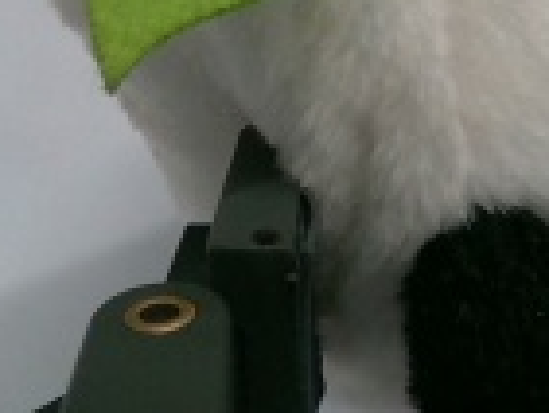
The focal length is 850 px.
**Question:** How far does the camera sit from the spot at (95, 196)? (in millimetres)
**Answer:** 238 mm or so.

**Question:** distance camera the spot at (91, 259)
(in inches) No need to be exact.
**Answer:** Roughly 9 in from the viewpoint.

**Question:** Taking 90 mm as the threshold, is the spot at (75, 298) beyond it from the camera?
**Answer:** yep

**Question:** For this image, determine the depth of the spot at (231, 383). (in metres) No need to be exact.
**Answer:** 0.06 m from the camera.

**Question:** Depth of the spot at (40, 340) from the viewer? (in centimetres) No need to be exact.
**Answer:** Estimated at 21 cm.

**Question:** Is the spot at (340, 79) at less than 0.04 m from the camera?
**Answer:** nope

